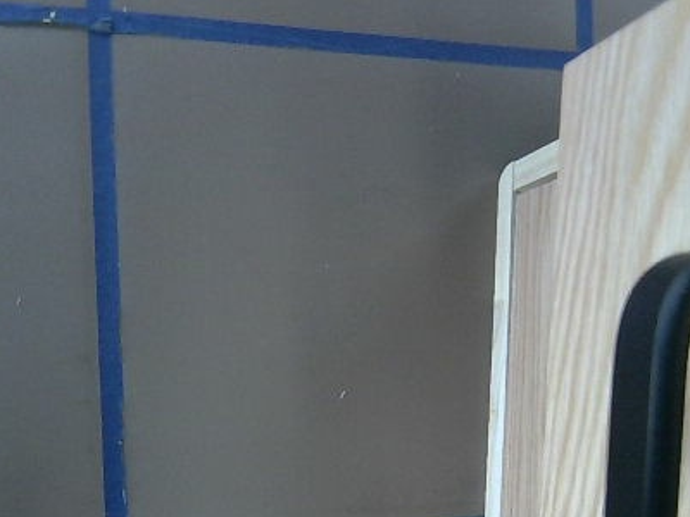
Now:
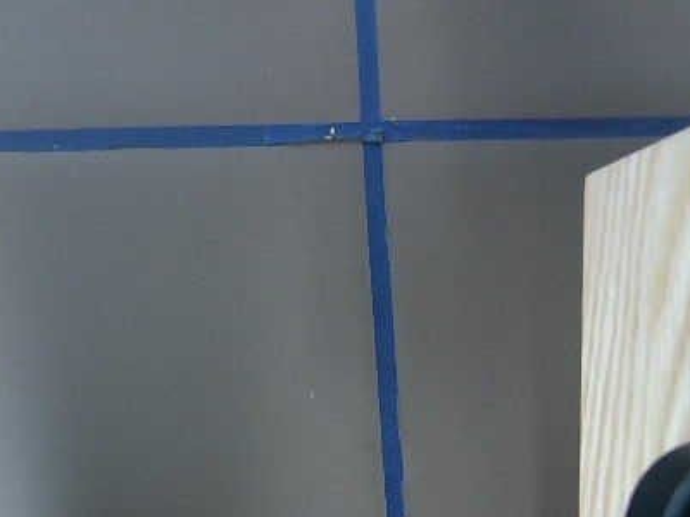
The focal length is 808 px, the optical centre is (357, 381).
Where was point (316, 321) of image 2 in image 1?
[27, 219]
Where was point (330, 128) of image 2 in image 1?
[50, 11]
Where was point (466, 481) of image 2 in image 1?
[194, 404]
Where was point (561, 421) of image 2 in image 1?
[302, 346]
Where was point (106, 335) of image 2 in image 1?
out of view
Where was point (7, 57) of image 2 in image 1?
out of view
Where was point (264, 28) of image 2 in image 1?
out of view
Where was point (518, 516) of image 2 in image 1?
[251, 444]
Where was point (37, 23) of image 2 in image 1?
out of view
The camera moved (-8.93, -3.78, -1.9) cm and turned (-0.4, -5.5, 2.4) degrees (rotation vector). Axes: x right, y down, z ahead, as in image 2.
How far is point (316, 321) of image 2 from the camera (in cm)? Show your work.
Match in image 1: (27, 219)
Lens distortion: small
Corrected for the turn = (27, 219) rotated by (0.4, 5.5, -2.4) degrees = (108, 231)
Disparity in x = 108 - 316 = -208 px
Pixels from centre = 108 - 357 = -249 px
Depth = (focal length * move right - pixels from centre * move ahead) / disparity = (808 * (-8.93) - (-249) * (-1.9)) / (-208) = (-7215.44 - 473.1) / (-208) = -7688.54 / (-208) = 37.0 cm
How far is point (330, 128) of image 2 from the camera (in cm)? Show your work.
Match in image 1: (50, 11)
Lens distortion: small
Corrected for the turn = (50, 11) rotated by (0.4, 5.5, -2.4) degrees = (120, 27)
Disparity in x = 120 - 330 = -210 px
Pixels from centre = 120 - 357 = -237 px
Depth = (focal length * move right - pixels from centre * move ahead) / disparity = (808 * (-8.93) - (-237) * (-1.9)) / (-210) = (-7215.44 - 450.3) / (-210) = -7665.74 / (-210) = 36.5 cm
